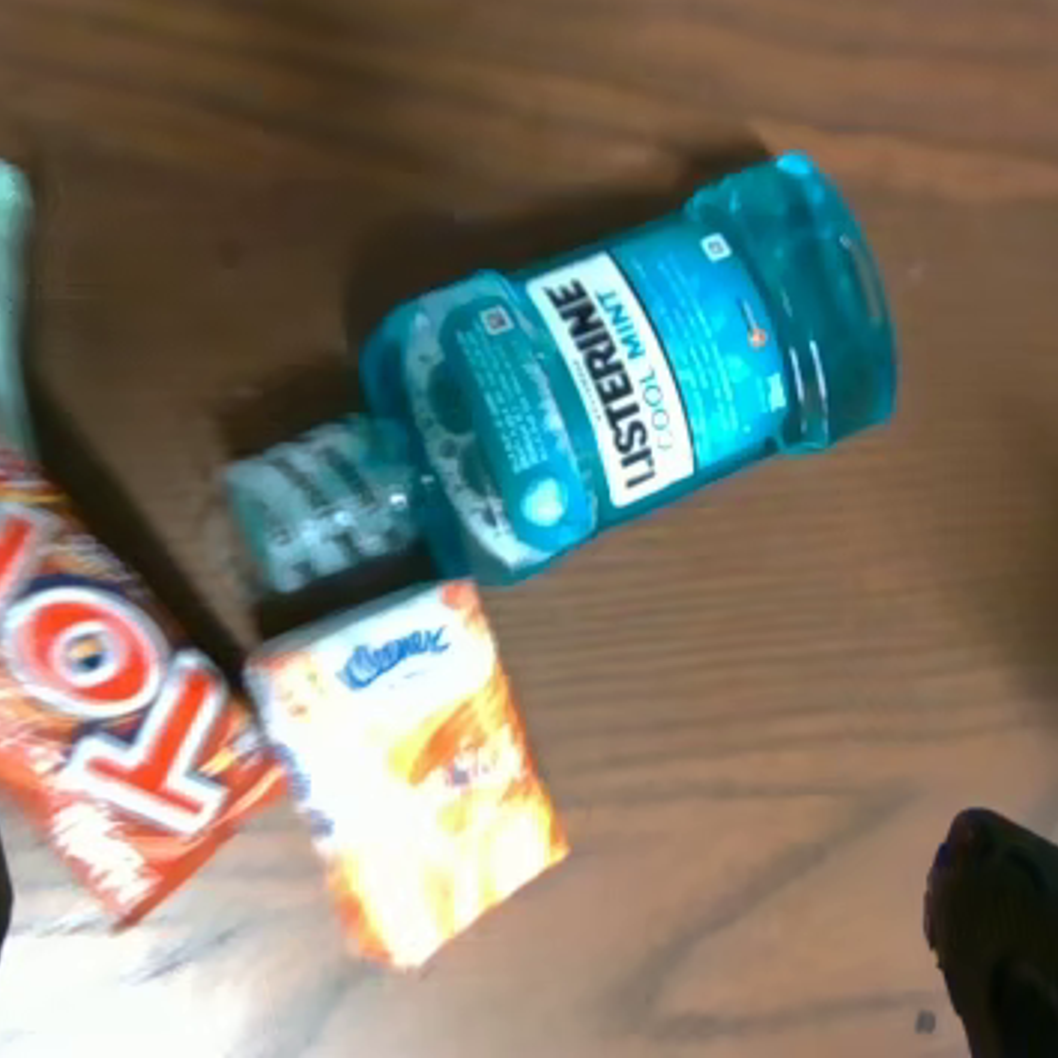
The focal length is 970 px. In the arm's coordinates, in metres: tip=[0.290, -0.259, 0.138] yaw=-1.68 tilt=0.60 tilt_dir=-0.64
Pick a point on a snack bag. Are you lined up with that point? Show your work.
Snack bag: at (378, 685)
Spot straight below the gripper: (274, 706)
Error right in the image ≈ 0.022 m
Error up in the image ≈ 0.004 m
Image right, in the arm's axes = (cos(yaw), sin(yaw)) = (cos(-1.68), sin(-1.68)) = (-0.109, -0.994)
Image up, in the arm's axes = (-sin(yaw), cos(yaw)) = (0.994, -0.109)
Move = error right × image right + error up × image up = 0.022 × (-0.109, -0.994) + 0.004 × (0.994, -0.109) = (0.002, -0.022) m
New position = tip + move = (0.290, -0.259) + (0.002, -0.022) = (0.292, -0.281) m
Length of the move = √(0.002² + (-0.022)²) = 0.022 m
Lined up (within 0.02 m)? 0.022 ≥ 0.02, so no
